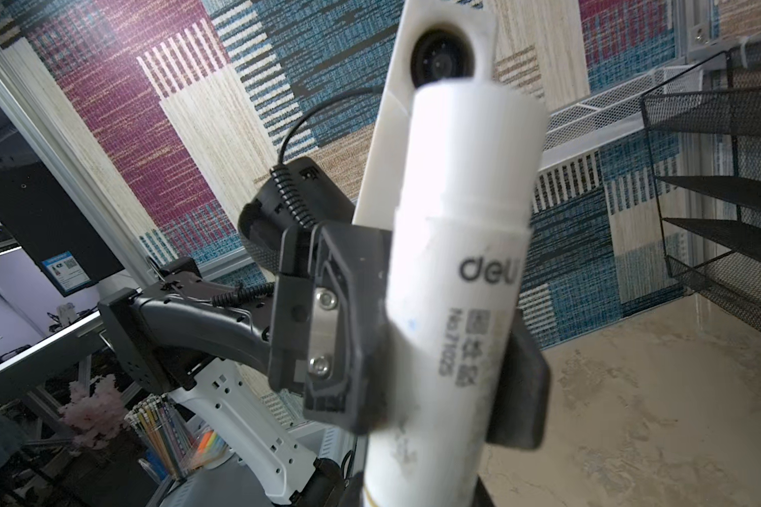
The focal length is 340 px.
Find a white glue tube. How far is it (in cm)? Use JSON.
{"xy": [460, 244], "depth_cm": 5.7}
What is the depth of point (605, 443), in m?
0.497
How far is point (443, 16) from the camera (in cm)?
11.0
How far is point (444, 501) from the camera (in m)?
0.066
